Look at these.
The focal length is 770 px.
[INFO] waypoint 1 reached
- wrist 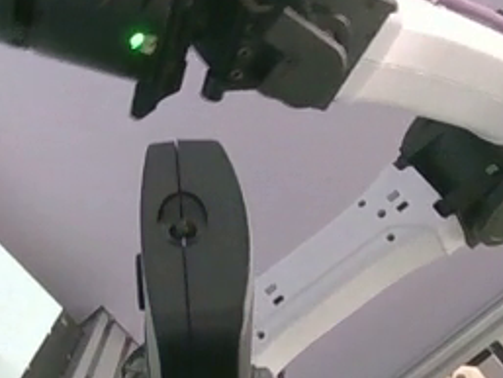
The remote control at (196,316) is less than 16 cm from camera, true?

Yes

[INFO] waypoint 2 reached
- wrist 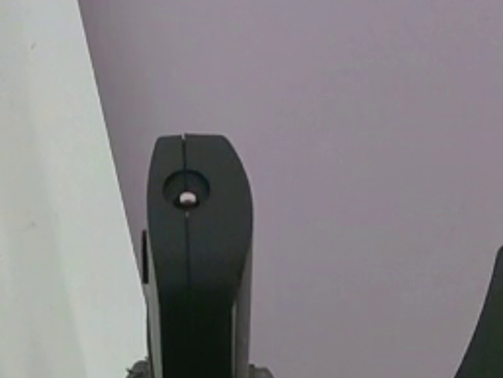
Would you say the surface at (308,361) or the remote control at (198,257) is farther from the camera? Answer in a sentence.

It's the surface at (308,361).

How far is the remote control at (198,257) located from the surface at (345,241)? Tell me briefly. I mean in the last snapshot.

About 64.3 cm, straight-line.

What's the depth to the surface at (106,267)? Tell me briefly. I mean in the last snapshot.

Looks like 57.3 cm.

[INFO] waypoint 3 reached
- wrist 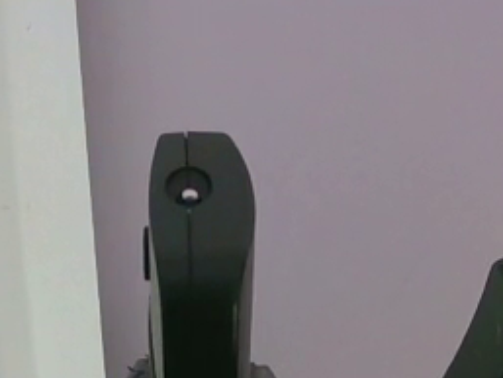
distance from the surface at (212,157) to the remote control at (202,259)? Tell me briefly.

Around 1.6 cm.

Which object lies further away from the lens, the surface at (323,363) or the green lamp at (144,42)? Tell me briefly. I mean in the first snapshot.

The surface at (323,363).

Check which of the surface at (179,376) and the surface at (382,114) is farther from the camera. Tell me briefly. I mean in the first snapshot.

The surface at (382,114).

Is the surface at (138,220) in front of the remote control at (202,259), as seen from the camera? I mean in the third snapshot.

No

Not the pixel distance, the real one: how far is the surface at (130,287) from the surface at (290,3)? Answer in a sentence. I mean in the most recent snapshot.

I'd say 30.5 cm.

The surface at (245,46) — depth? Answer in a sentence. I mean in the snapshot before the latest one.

I'd estimate 72.0 cm.

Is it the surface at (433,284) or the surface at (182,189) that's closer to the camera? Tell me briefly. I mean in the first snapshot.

The surface at (182,189), I think.

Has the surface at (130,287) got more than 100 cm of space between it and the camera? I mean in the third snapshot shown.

No

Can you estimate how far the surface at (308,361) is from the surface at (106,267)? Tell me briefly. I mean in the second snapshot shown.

Just about 26.2 cm.

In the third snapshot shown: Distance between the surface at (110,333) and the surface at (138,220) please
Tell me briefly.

11.6 cm or so.

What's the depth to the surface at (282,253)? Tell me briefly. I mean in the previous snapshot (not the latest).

73.4 cm, roughly.

